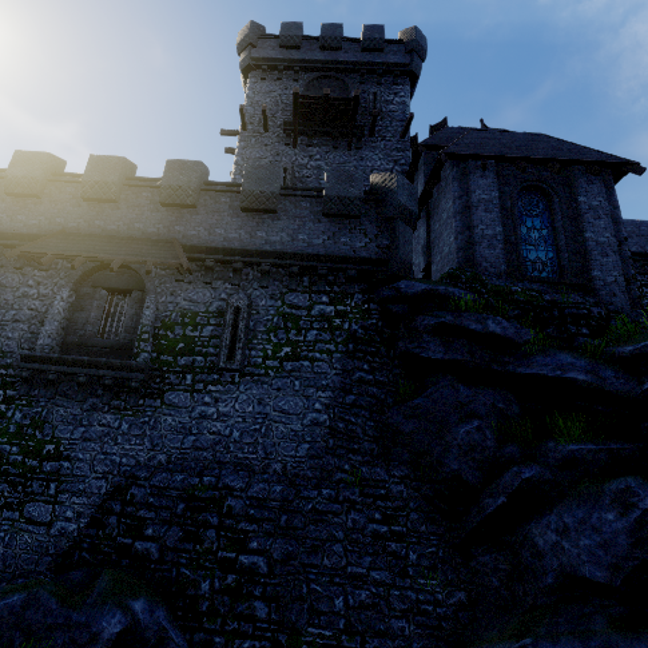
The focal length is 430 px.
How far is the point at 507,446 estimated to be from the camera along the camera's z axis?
12243 mm

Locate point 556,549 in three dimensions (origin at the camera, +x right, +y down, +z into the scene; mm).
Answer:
(4952, 4825, 10182)

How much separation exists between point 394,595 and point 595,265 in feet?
39.9

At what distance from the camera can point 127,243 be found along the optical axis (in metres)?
14.3

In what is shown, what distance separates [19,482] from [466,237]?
16634 mm

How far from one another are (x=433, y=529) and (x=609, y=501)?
4289 millimetres

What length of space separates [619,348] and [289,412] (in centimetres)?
917

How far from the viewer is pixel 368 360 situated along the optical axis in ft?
46.3

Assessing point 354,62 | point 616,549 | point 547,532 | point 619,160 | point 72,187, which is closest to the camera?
point 616,549

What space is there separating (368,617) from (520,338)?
8.48 metres

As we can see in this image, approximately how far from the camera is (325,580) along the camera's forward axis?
1180cm

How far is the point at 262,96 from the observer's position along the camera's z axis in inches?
964

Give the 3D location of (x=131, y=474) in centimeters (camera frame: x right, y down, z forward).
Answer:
(-580, 449, 1267)

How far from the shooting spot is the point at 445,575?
38.9 feet

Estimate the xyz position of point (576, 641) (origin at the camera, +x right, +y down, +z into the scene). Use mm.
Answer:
(4731, 5995, 9131)

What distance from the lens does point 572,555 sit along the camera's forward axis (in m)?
9.81

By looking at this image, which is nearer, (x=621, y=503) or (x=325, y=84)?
(x=621, y=503)

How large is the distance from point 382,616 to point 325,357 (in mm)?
6928

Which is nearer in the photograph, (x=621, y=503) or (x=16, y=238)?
(x=621, y=503)

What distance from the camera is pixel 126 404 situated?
514 inches

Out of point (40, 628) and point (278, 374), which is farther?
point (278, 374)

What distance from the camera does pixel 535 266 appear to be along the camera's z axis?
52.2 ft

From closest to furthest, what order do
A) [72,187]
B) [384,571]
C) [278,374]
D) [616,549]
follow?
[616,549] < [384,571] < [278,374] < [72,187]
